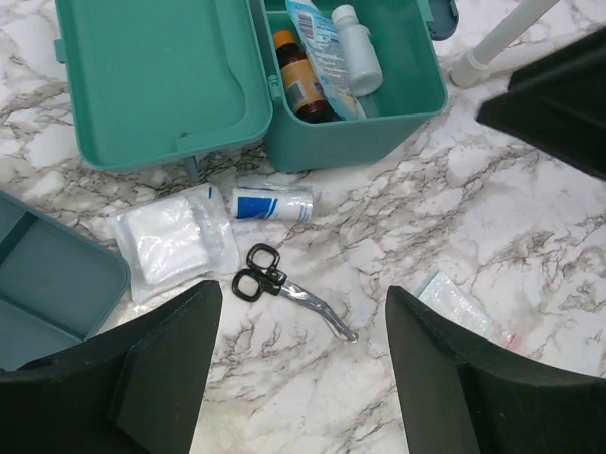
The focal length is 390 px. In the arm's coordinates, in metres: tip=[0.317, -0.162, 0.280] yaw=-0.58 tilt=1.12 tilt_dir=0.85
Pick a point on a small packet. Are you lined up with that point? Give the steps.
Small packet: pixel (176, 238)
Going straight down, the gripper lands at: (241, 321)
Error right in the image ≈ -0.066 m
Error up in the image ≈ 0.077 m
Image right, in the arm's axes = (cos(yaw), sin(yaw)) = (cos(-0.58), sin(-0.58)) = (0.836, -0.548)
Image up, in the arm's axes = (-sin(yaw), cos(yaw)) = (0.548, 0.836)
Move = error right × image right + error up × image up = -0.066 × (0.836, -0.548) + 0.077 × (0.548, 0.836) = (-0.013, 0.101) m
New position = tip + move = (0.317, -0.162) + (-0.013, 0.101) = (0.304, -0.061) m
Distance to move = √((-0.013)² + 0.101²) = 0.102 m
Lined up (within 0.02 m)? 0.102 ≥ 0.02, so no
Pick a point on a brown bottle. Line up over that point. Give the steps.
Brown bottle: pixel (306, 99)
Going straight down, the gripper lands at: (241, 321)
Error right in the image ≈ 0.051 m
Error up in the image ≈ 0.218 m
Image right, in the arm's axes = (cos(yaw), sin(yaw)) = (cos(-0.58), sin(-0.58)) = (0.836, -0.548)
Image up, in the arm's axes = (-sin(yaw), cos(yaw)) = (0.548, 0.836)
Move = error right × image right + error up × image up = 0.051 × (0.836, -0.548) + 0.218 × (0.548, 0.836) = (0.162, 0.154) m
New position = tip + move = (0.317, -0.162) + (0.162, 0.154) = (0.479, -0.008) m
Distance to move = √(0.162² + 0.154²) = 0.224 m
Lined up to begin with (within 0.02 m)? 0.224 ≥ 0.02, so no
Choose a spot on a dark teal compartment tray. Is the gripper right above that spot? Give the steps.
Dark teal compartment tray: pixel (59, 283)
Going straight down, the gripper lands at: (241, 321)
Error right in the image ≈ -0.168 m
Error up in the image ≈ 0.034 m
Image right, in the arm's axes = (cos(yaw), sin(yaw)) = (cos(-0.58), sin(-0.58)) = (0.836, -0.548)
Image up, in the arm's axes = (-sin(yaw), cos(yaw)) = (0.548, 0.836)
Move = error right × image right + error up × image up = -0.168 × (0.836, -0.548) + 0.034 × (0.548, 0.836) = (-0.122, 0.120) m
New position = tip + move = (0.317, -0.162) + (-0.122, 0.120) = (0.195, -0.042) m
Distance to move = √((-0.122)² + 0.120²) = 0.171 m
Lined up (within 0.02 m)? 0.171 ≥ 0.02, so no
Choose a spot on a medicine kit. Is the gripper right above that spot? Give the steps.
Medicine kit: pixel (176, 80)
Going straight down, the gripper lands at: (241, 321)
Error right in the image ≈ -0.072 m
Error up in the image ≈ 0.209 m
Image right, in the arm's axes = (cos(yaw), sin(yaw)) = (cos(-0.58), sin(-0.58)) = (0.836, -0.548)
Image up, in the arm's axes = (-sin(yaw), cos(yaw)) = (0.548, 0.836)
Move = error right × image right + error up × image up = -0.072 × (0.836, -0.548) + 0.209 × (0.548, 0.836) = (0.054, 0.214) m
New position = tip + move = (0.317, -0.162) + (0.054, 0.214) = (0.371, 0.052) m
Distance to move = √(0.054² + 0.214²) = 0.221 m
Lined up (within 0.02 m)? 0.221 ≥ 0.02, so no
